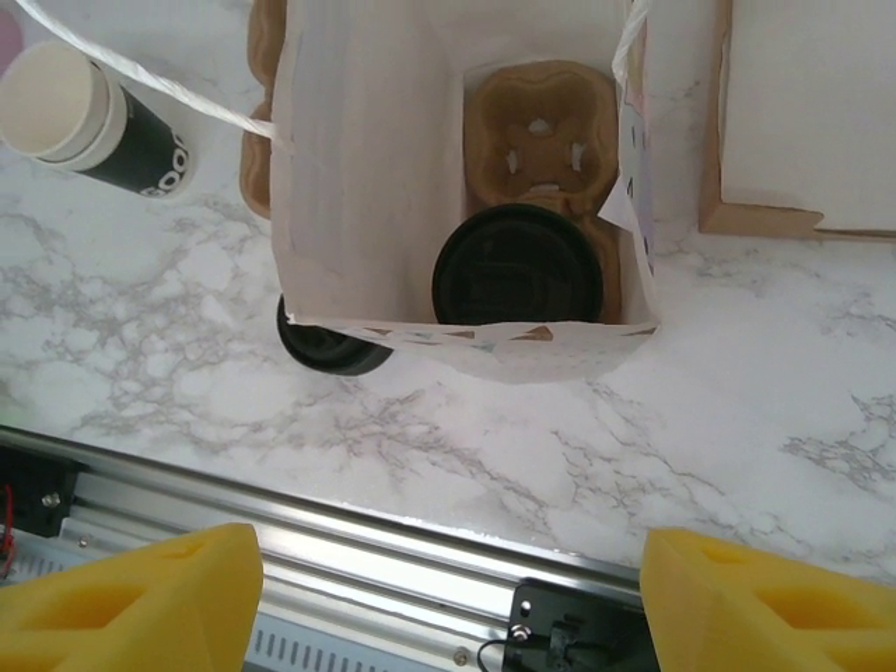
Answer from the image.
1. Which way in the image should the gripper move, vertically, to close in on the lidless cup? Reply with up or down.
Up.
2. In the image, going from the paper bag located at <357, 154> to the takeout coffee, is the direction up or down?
Down.
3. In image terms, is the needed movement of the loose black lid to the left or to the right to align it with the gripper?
Right.
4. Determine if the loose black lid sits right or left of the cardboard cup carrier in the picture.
Left.
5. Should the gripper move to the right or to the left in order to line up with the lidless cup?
Left.
